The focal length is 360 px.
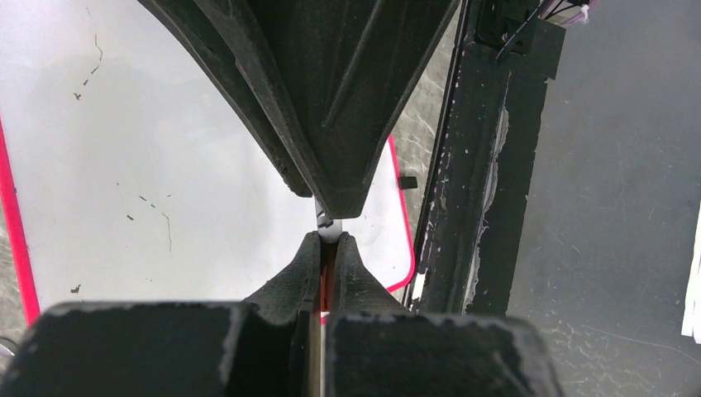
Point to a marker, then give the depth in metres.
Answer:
(324,223), 0.132 metres

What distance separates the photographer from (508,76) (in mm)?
421

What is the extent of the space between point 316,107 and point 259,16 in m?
0.028

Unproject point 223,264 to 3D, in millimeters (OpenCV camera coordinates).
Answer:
(-87, 44, 246)

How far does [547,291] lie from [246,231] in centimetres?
36.9

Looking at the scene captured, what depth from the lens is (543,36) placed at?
16.89 inches

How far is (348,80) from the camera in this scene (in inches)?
3.96

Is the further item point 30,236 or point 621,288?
point 621,288

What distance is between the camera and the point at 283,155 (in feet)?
0.407

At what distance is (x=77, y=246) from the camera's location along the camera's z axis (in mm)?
196

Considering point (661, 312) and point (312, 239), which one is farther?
point (661, 312)

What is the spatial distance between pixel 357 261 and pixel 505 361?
0.078 m

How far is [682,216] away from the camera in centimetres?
46.2

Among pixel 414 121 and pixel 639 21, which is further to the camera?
pixel 639 21

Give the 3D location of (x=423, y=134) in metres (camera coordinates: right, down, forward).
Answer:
(0.085, -0.076, 0.409)

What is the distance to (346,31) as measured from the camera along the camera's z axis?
9.3 cm

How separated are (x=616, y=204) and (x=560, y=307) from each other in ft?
0.489

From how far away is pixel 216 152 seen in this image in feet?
0.822
